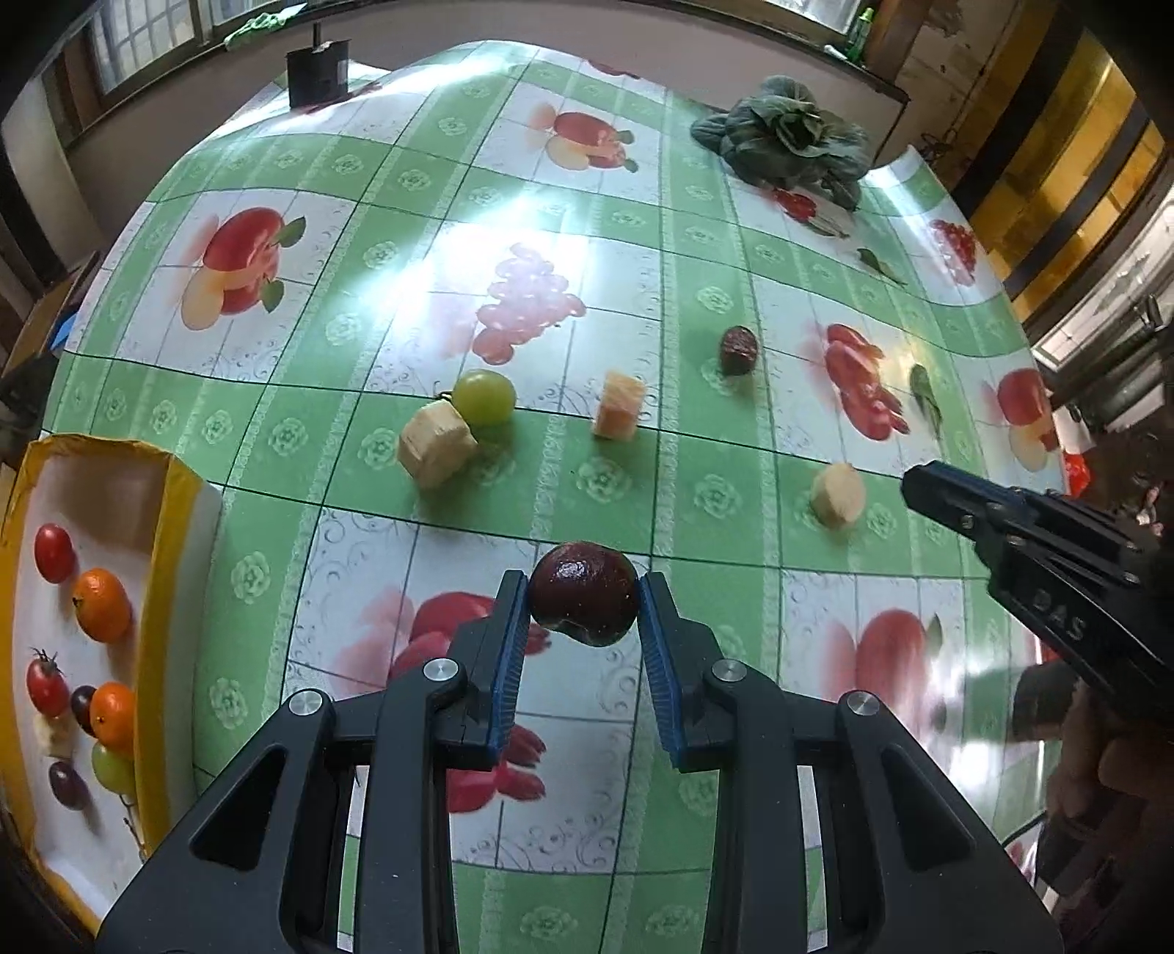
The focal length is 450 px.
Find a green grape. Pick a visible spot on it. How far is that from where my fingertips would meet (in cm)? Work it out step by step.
Where the fingertips would meet: at (580, 597), depth ≈ 13.1 cm
Green grape: at (483, 395), depth ≈ 18.0 cm
Ahead = object depth − fingertip depth = 18.0 − 13.1 = 4.9 cm
Right of the fingertips ≈ -4.0 cm
Down from the fingertips ≈ -6.9 cm
Total distance = √(ahead² + right² + down²) = √(4.9² + (-4.0)² + (-6.9)²) = 9.4 cm
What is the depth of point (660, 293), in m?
0.243
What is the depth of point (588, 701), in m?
0.157
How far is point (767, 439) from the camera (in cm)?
21.3
